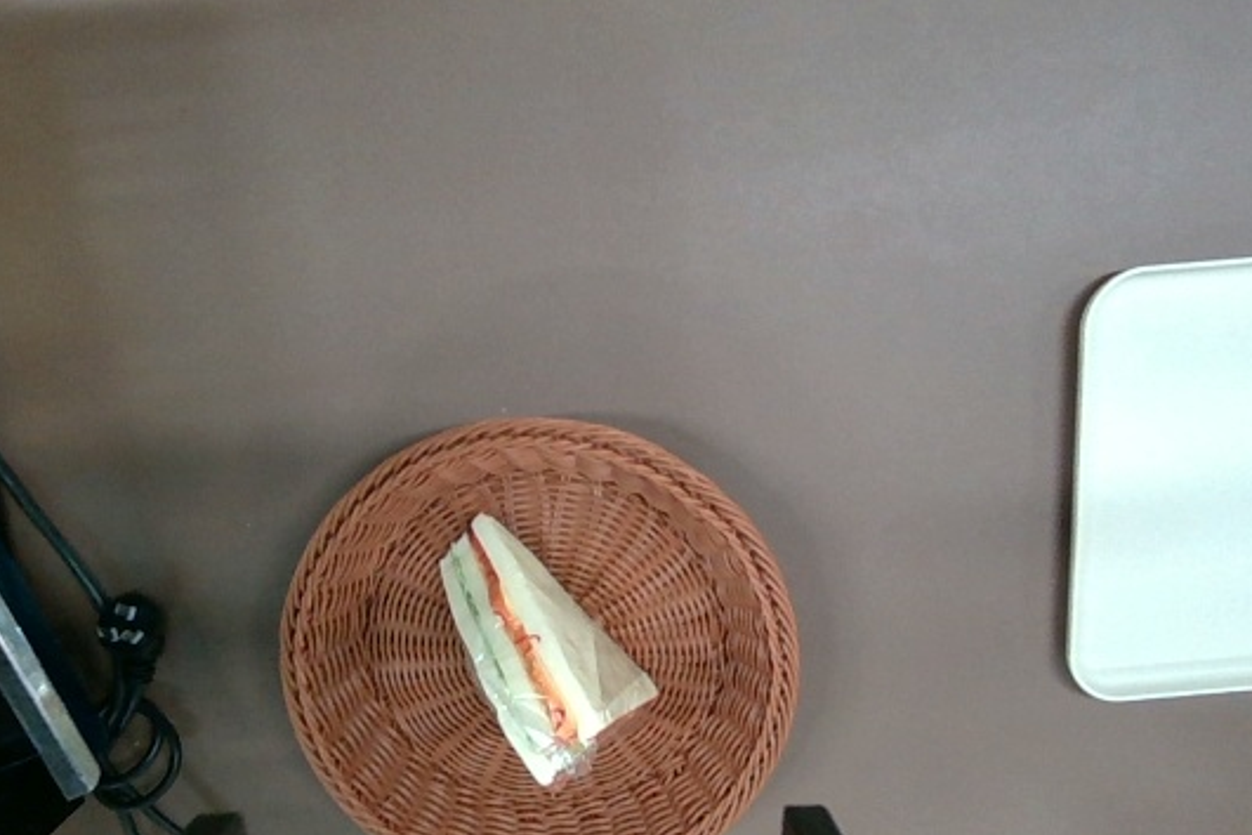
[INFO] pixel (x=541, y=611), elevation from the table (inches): 3
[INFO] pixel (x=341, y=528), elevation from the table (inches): 2
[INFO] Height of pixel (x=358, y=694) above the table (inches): 1
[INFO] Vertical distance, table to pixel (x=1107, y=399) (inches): 0
